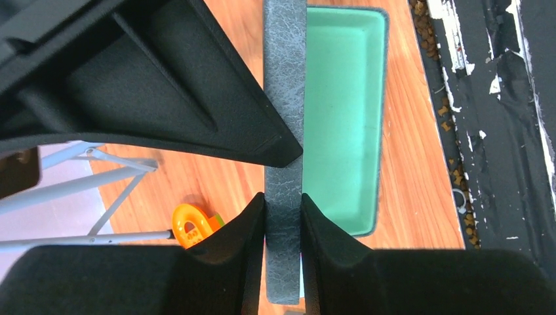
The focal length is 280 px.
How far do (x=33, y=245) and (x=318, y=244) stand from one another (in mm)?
421

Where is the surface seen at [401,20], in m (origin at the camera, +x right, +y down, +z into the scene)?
(0.116, -0.138, 0.275)

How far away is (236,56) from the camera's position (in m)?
0.097

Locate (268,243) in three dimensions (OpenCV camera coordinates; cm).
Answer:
(-0.7, 3.7, 12.8)

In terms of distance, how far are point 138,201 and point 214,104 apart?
566mm

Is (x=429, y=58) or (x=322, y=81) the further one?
(x=429, y=58)

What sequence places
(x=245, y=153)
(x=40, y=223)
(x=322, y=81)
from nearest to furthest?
(x=245, y=153) < (x=322, y=81) < (x=40, y=223)

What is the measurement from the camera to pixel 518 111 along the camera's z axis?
247 millimetres

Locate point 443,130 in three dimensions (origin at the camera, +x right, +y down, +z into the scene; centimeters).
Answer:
(16.1, -3.0, 28.1)

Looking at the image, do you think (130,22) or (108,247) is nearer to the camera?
(108,247)

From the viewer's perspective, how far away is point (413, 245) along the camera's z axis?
1.050ft

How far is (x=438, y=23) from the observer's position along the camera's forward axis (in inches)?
10.38

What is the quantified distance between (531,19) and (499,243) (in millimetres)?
203

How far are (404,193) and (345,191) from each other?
155mm

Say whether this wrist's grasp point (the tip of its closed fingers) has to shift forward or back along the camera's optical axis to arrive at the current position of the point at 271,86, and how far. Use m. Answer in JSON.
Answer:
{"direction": "back", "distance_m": 0.037}

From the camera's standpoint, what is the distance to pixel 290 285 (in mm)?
134

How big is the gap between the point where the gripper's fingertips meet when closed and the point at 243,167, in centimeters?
27.7

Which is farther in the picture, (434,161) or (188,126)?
(434,161)

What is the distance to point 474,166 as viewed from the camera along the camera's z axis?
0.273 meters

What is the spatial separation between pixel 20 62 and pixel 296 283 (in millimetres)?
129

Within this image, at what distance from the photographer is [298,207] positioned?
125 millimetres

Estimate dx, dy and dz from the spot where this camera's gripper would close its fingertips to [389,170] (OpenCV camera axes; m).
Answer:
(0.120, -0.007, 0.166)

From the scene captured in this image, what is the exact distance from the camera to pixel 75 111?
93 mm

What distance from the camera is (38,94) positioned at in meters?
0.087

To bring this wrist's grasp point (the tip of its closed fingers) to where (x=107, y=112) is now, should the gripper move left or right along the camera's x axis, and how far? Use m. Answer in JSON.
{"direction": "left", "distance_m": 0.060}

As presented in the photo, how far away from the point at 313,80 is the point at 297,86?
6.6 cm

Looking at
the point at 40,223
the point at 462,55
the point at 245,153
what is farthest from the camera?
the point at 40,223
